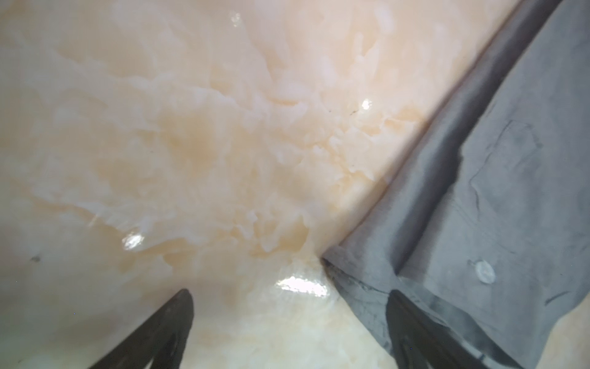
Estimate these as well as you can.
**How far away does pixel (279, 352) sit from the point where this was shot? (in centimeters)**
12 centimeters

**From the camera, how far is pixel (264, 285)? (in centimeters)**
12 centimeters

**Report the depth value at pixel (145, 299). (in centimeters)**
10 centimeters

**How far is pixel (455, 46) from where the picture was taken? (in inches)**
6 inches

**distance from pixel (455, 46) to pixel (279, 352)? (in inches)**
9 inches

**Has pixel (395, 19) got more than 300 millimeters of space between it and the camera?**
no

